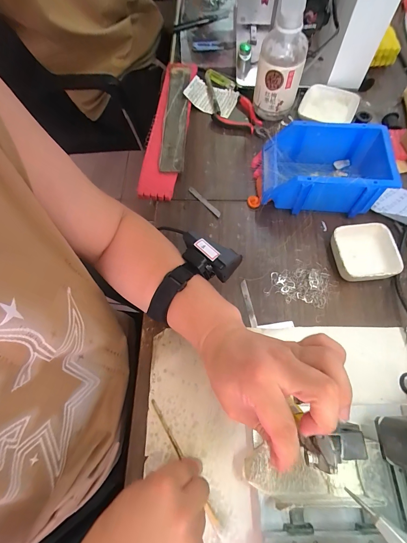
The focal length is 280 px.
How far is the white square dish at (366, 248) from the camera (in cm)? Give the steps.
Edge pixels: (332, 252), (399, 252)
Real size ~ 9.9 cm
Apparent size = 399 - 332 = 67 px
Distance from the camera = focal length * real size / apparent size = 280 * 9.9 / 67 = 41.4 cm
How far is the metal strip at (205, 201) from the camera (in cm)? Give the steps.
Edge pixels: (188, 187), (220, 216)
Real size ~ 7.2 cm
Apparent size = sqrt((220 - 188)**2 + (216 - 187)**2) = 43 px
Distance from the camera = focal length * real size / apparent size = 280 * 7.2 / 43 = 46.9 cm
